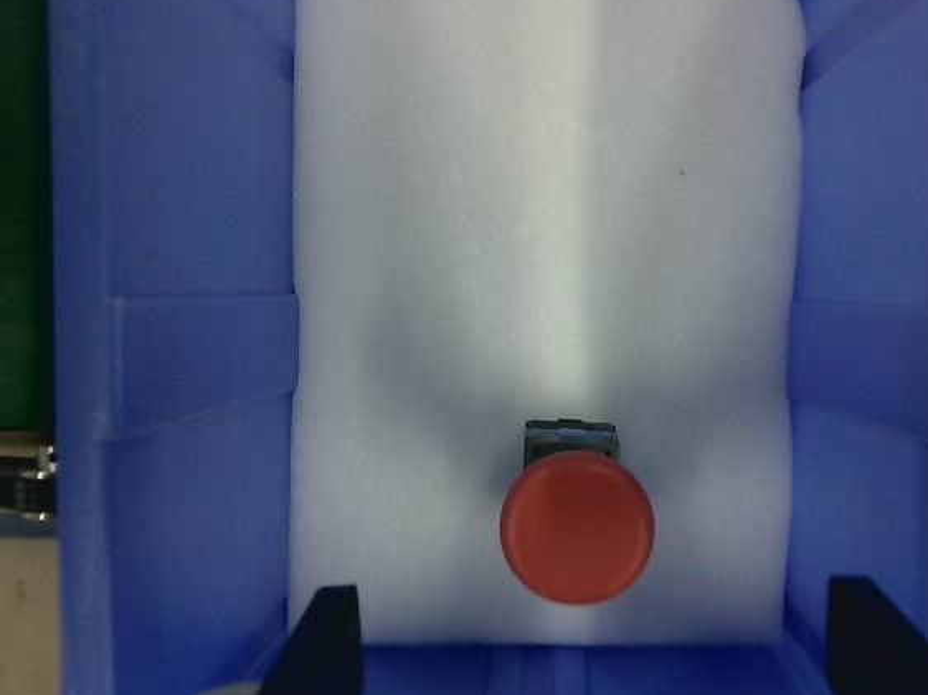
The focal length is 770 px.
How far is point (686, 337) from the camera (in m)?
0.262
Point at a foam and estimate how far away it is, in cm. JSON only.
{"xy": [547, 172], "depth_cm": 26.1}
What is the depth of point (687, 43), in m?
0.258
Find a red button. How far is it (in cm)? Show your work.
Pixel: (578, 530)
Edge pixels: (502, 512), (653, 512)
Size in pixels = 653 - 502 = 151 px
Real size ~ 3.7 cm
Depth = focal length * real size / size in pixels = 770 * 3.7 / 151 = 18.9 cm
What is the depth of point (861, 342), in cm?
21.5
